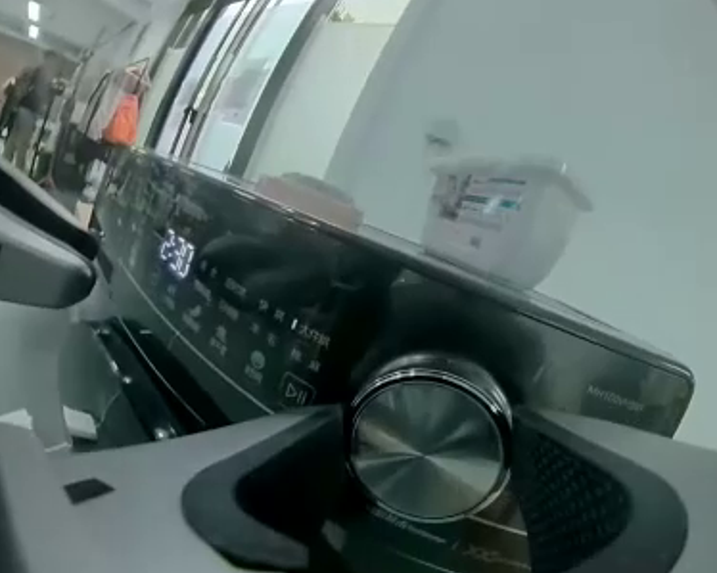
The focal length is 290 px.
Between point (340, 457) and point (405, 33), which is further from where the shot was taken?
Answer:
point (405, 33)
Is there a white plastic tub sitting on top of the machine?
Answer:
Yes, a white tub with a label on it is sitting on top of the machine.
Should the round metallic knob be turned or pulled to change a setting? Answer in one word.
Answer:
Turned
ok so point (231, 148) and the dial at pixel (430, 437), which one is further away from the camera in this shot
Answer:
point (231, 148)
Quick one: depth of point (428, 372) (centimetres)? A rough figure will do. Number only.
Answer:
9
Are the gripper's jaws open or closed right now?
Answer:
The gripper is open, with its jaws on either side of the round knob.
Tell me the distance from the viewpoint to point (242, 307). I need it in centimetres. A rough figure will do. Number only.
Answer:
15
